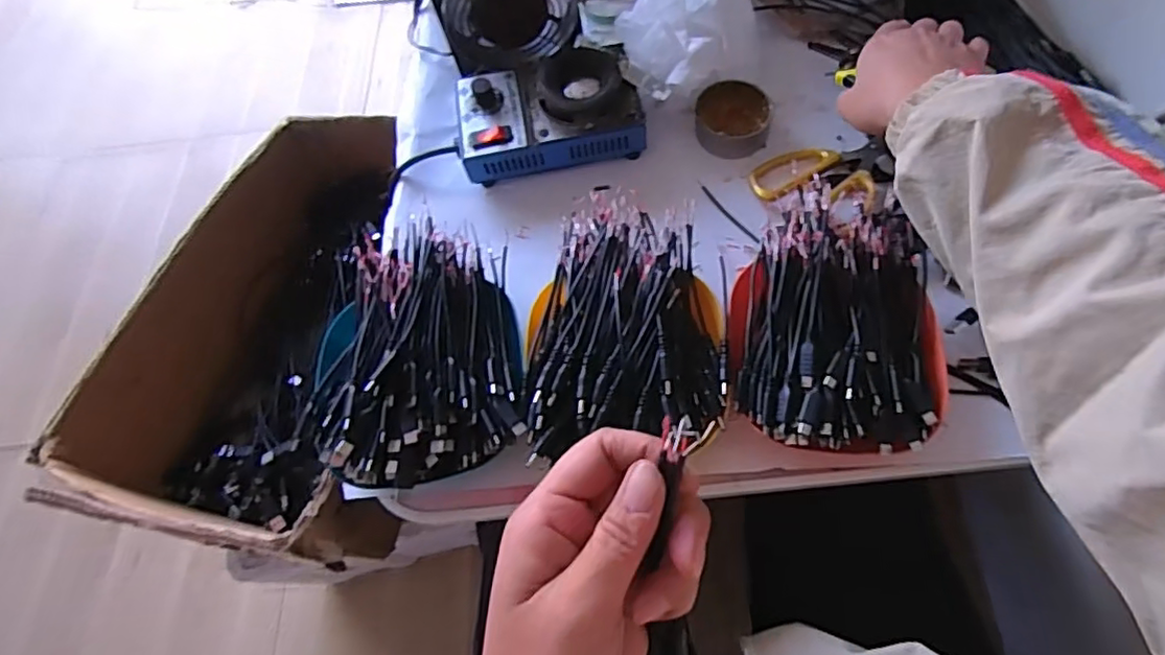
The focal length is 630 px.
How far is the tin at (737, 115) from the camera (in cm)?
53.9
